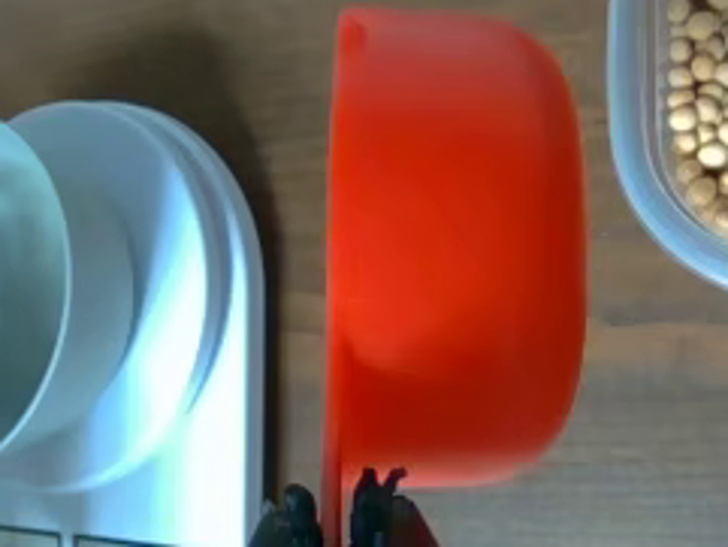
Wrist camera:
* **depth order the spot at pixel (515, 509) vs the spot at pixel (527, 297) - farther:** The spot at pixel (515, 509).
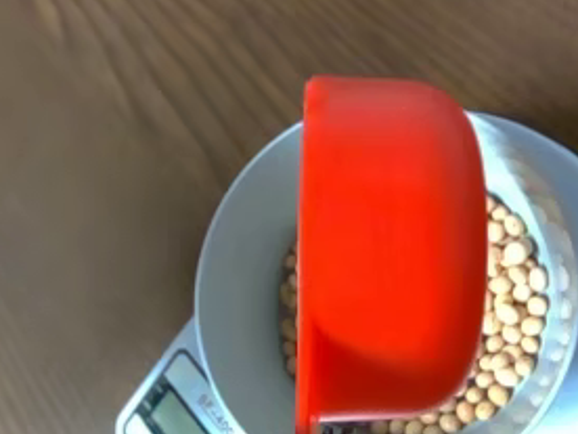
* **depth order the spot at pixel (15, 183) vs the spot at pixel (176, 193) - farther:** The spot at pixel (15, 183).
